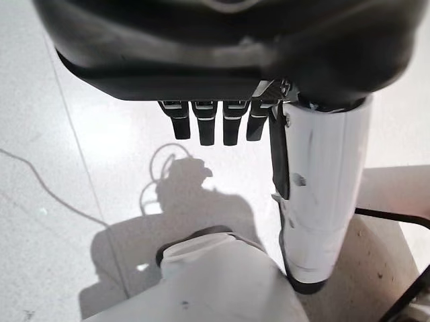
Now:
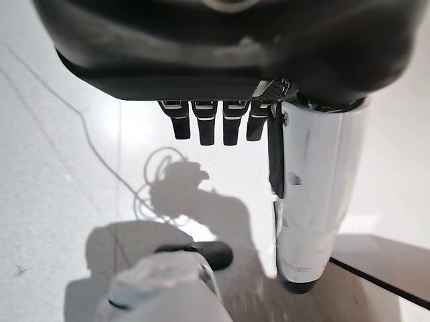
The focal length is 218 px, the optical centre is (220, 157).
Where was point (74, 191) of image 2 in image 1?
[55, 221]
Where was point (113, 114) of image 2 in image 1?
[67, 132]
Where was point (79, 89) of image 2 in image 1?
[22, 118]
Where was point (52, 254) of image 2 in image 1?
[55, 288]
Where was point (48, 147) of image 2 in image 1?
[11, 187]
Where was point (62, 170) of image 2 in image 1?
[34, 205]
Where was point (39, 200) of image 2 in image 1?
[22, 241]
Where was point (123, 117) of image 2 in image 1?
[79, 131]
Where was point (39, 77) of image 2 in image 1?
out of view
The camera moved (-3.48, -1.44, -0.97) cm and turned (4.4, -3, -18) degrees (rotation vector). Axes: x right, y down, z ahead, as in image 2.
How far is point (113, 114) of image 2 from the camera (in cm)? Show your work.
In image 1: (67, 132)
Lens distortion: small
With the camera's turn undone = (67, 132) rotated by (-4.4, 3, 18) degrees = (97, 107)
Shift in x = 97 - 113 = -16 px
Pixels from centre = 97 - 220 = -123 px
Depth = (focal length × move right - pixels from centre × move ahead) / shift = (218 × (-3.48) - (-123) × (-0.97)) / (-16) = (-758.64 - 119.31) / (-16) = -877.95 / (-16) = 54.9 cm
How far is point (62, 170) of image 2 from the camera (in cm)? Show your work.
In image 1: (34, 205)
Lens distortion: small
With the camera's turn undone = (34, 205) rotated by (-4.4, 3, 18) degrees = (43, 163)
Shift in x = 43 - 62 = -19 px
Pixels from centre = 43 - 220 = -177 px
Depth = (focal length × move right - pixels from centre × move ahead) / shift = (218 × (-3.48) - (-177) × (-0.97)) / (-19) = (-758.64 - 171.69) / (-19) = -930.33 / (-19) = 49.0 cm
